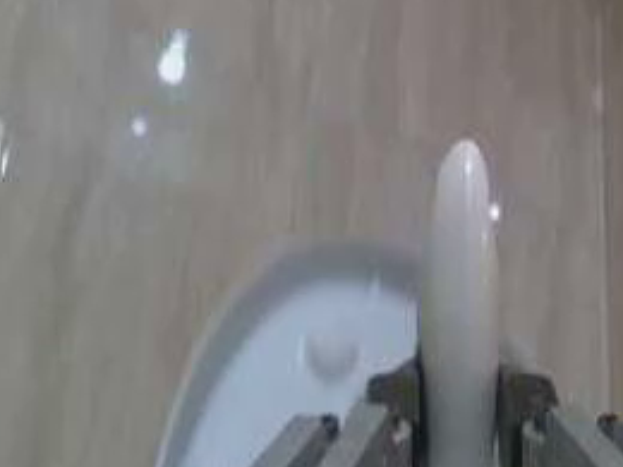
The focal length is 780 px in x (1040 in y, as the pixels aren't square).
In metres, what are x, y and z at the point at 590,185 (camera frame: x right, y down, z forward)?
(0.421, -0.053, 1.130)

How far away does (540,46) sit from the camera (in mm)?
1139

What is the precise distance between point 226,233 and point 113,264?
12.0 cm

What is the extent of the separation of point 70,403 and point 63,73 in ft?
0.825

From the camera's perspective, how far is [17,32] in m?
0.827

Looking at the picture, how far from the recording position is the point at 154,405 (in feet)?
2.631

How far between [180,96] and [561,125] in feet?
1.872

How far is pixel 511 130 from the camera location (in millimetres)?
1085

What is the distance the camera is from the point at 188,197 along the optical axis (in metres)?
0.864

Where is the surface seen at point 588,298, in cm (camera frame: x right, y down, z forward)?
(39.5, 7.0, 107.8)

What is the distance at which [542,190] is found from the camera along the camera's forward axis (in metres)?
1.084

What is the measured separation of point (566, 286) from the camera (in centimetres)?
106.7

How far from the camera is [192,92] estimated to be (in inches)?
35.09

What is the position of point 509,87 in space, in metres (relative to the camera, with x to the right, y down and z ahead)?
(0.287, -0.159, 1.098)

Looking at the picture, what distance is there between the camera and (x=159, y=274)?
2.736ft

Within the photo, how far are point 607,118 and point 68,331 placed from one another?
2.639 ft

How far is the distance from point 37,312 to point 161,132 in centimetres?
18.7
